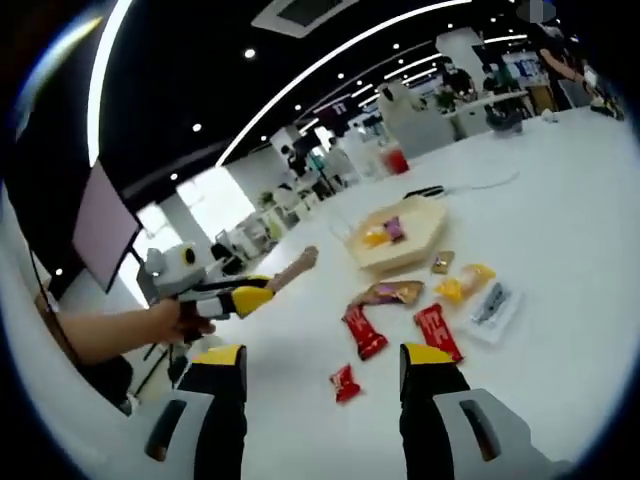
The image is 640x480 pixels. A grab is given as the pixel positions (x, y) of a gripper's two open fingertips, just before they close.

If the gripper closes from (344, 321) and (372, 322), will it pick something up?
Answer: No

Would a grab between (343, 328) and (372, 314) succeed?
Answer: Yes

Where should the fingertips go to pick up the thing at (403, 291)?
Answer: [[342, 331], [372, 312]]

